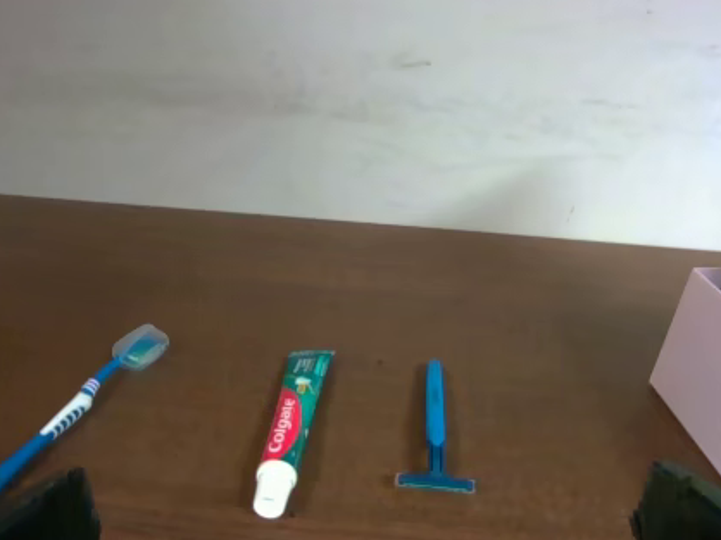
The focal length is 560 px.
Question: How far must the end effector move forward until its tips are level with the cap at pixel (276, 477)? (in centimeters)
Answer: 14.5 cm

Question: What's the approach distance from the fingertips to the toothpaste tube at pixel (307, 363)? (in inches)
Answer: 9.9 in

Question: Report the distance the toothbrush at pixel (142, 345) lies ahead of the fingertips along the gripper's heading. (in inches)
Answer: 10.4 in

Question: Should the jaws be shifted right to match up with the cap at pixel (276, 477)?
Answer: No

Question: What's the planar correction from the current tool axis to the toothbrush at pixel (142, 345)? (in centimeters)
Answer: Left by 16.1 cm, down by 13.1 cm

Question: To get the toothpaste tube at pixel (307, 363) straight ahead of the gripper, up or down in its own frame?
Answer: Down

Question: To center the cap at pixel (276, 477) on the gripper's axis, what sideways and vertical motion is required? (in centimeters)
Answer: Left by 4.9 cm, down by 13.6 cm

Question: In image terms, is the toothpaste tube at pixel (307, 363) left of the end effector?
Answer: Yes

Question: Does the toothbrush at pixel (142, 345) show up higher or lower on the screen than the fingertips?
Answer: Higher

